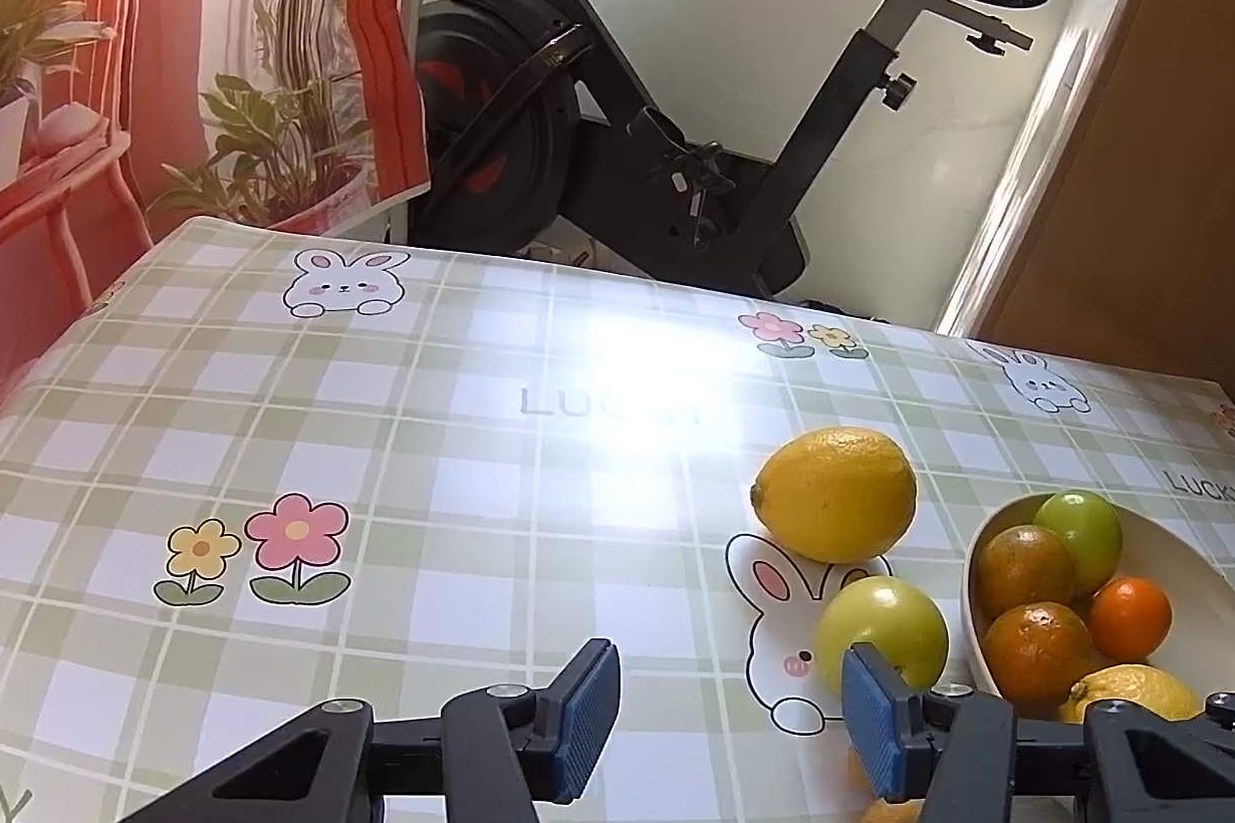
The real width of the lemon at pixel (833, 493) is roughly 6.4 centimetres.
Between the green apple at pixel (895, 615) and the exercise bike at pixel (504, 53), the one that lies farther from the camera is the exercise bike.
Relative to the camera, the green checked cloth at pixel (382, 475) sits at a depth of 27.8 centimetres.
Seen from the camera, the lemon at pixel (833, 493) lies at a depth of 27.4 centimetres.
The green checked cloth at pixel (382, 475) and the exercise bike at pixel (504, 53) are 94.2 centimetres apart.
